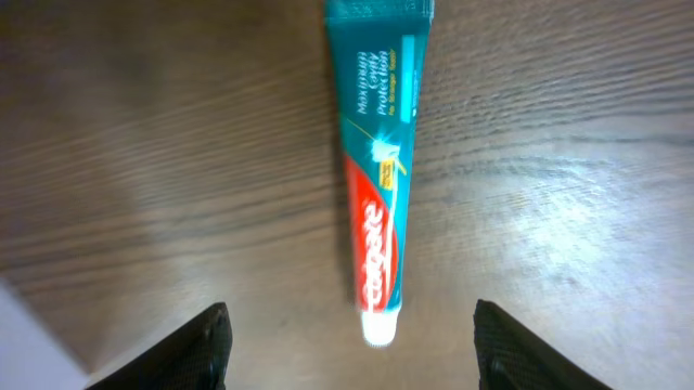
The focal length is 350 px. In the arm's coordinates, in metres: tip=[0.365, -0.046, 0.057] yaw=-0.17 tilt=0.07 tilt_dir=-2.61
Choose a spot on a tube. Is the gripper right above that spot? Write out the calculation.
Tube: at (378, 172)
Spot straight below the gripper: (351, 225)
Gap right in the picture ≈ 0.009 m
Gap up in the picture ≈ 0.023 m
Picture right, in the arm's axes = (cos(yaw), sin(yaw)) = (cos(-0.17), sin(-0.17)) = (0.986, -0.169)
Picture up, in the arm's axes = (-sin(yaw), cos(yaw)) = (0.169, 0.986)
Move = gap right × picture right + gap up × picture up = 0.009 × (0.986, -0.169) + 0.023 × (0.169, 0.986) = (0.013, 0.021) m
New position = tip + move = (0.365, -0.046) + (0.013, 0.021) = (0.378, -0.025) m
Distance to move = √(0.013² + 0.021²) = 0.025 m
Lined up (within 0.02 m)? 0.025 ≥ 0.02, so no
